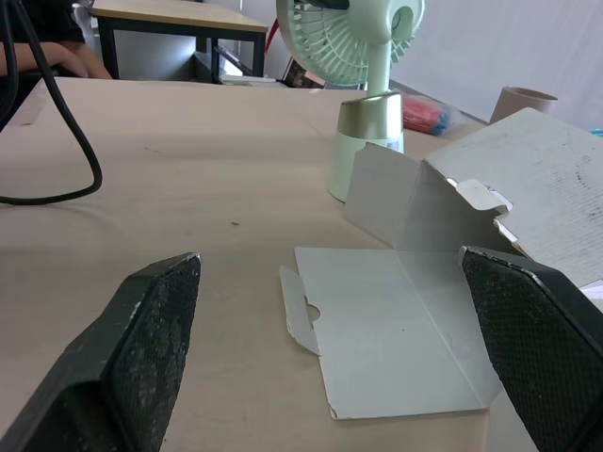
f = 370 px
Question: distance the fan near 364,56 and the spot at pixel 78,214
Answer: 0.284 m

